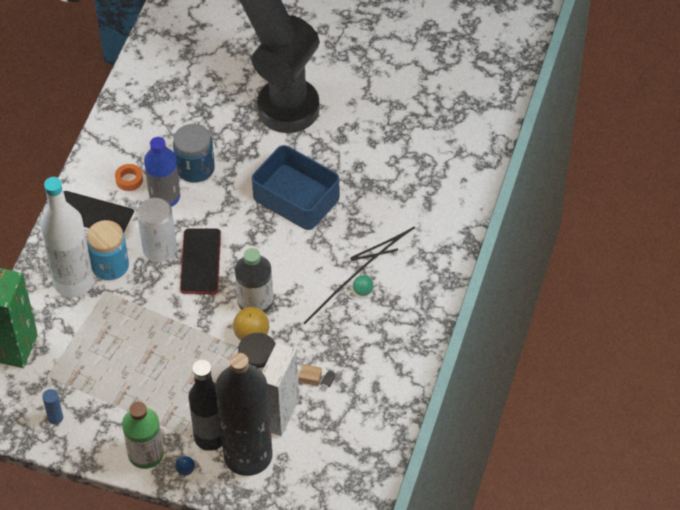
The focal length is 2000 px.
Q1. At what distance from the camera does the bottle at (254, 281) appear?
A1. roughly 11.9 feet

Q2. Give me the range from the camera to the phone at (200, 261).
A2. roughly 12.4 feet

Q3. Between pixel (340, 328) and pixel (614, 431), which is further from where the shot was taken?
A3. pixel (614, 431)

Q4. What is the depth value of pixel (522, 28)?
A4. roughly 13.6 feet

